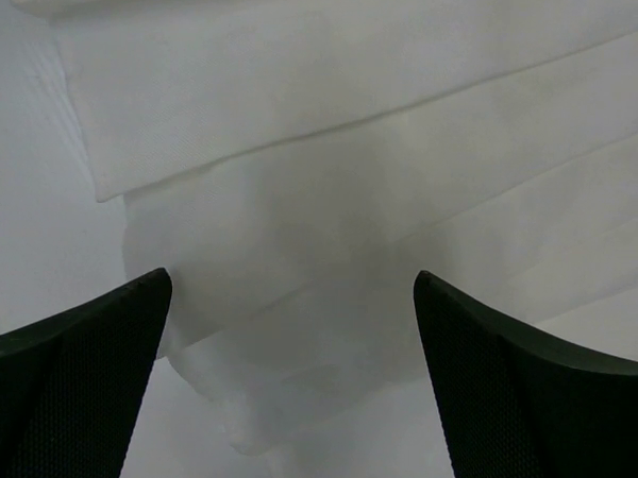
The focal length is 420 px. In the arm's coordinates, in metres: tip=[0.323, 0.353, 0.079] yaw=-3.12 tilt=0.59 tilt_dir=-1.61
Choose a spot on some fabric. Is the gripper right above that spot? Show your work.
Fabric: pixel (199, 74)
Going straight down, the gripper lands at: (291, 239)
Gap right in the image ≈ -0.039 m
Gap up in the image ≈ 0.073 m
Image right, in the arm's axes = (cos(yaw), sin(yaw)) = (cos(-3.12), sin(-3.12)) = (-1.000, -0.022)
Image up, in the arm's axes = (-sin(yaw), cos(yaw)) = (0.022, -1.000)
Move = gap right × image right + gap up × image up = -0.039 × (-1.000, -0.022) + 0.073 × (0.022, -1.000) = (0.041, -0.072) m
Goal = tip + move = (0.323, 0.353) + (0.041, -0.072) = (0.364, 0.281) m
Length of the move = √(0.041² + (-0.072)²) = 0.083 m
Lined up (within 0.02 m)? 0.083 ≥ 0.02, so no
